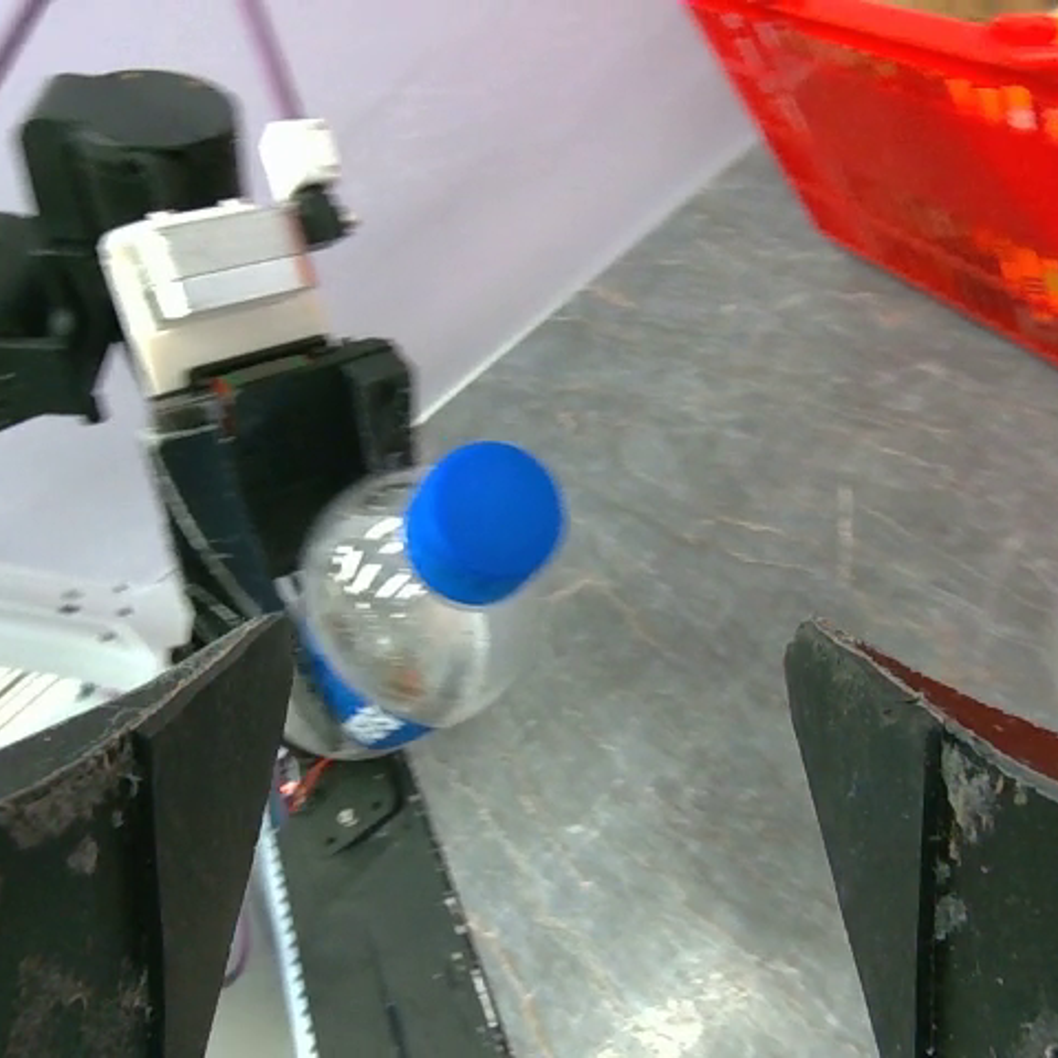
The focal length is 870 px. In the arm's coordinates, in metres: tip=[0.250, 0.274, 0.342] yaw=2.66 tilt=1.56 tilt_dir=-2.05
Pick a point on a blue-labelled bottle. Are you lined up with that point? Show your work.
Blue-labelled bottle: pixel (424, 560)
Where the gripper would land, going straight down: (916, 977)
Gap right in the picture ≈ -0.025 m
Gap up in the picture ≈ 0.024 m
Picture right, in the arm's axes = (cos(yaw), sin(yaw)) = (cos(2.66), sin(2.66)) = (-0.886, 0.463)
Picture up, in the arm's axes = (-sin(yaw), cos(yaw)) = (-0.463, -0.886)
Move = gap right * picture right + gap up * picture up = -0.025 * (-0.886, 0.463) + 0.024 * (-0.463, -0.886) = (0.011, -0.033) m
Target = tip + move = (0.250, 0.274) + (0.011, -0.033) = (0.261, 0.241) m
Length of the move = sqrt(0.011^2 + (-0.033)^2) = 0.035 m
Lined up (within 0.02 m)? 0.035 >= 0.02, so no
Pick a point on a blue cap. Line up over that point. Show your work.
Blue cap: pixel (488, 508)
Where the gripper would land, going straight down: (916, 977)
Gap right in the picture ≈ -0.010 m
Gap up in the picture ≈ 0.031 m
Picture right, in the arm's axes = (cos(yaw), sin(yaw)) = (cos(2.66), sin(2.66)) = (-0.886, 0.463)
Picture up, in the arm's axes = (-sin(yaw), cos(yaw)) = (-0.463, -0.886)
Move = gap right * picture right + gap up * picture up = -0.010 * (-0.886, 0.463) + 0.031 * (-0.463, -0.886) = (-0.005, -0.032) m
Target = tip + move = (0.250, 0.274) + (-0.005, -0.032) = (0.245, 0.242) m
Length of the move = sqrt((-0.005)^2 + (-0.032)^2) = 0.032 m
Lined up to begin with (within 0.02 m)? 0.032 >= 0.02, so no
